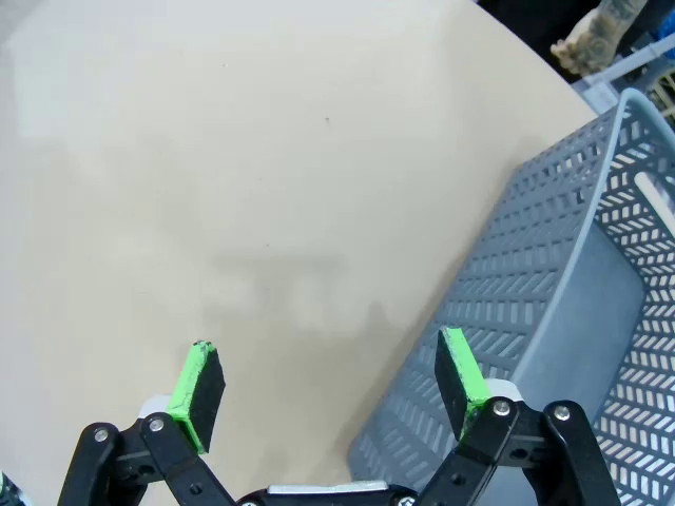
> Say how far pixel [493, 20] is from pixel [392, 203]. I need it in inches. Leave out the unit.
8.8
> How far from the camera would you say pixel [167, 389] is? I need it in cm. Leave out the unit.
22.7
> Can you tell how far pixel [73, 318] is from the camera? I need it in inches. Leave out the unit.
8.6
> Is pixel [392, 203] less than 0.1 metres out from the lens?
no
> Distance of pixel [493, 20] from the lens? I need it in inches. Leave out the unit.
11.7
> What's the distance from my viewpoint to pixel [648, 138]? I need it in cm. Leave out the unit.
18.7
